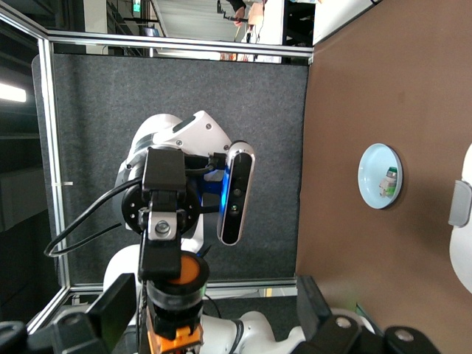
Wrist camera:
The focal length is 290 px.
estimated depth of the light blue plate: 822 mm
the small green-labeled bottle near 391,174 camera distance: 739 mm
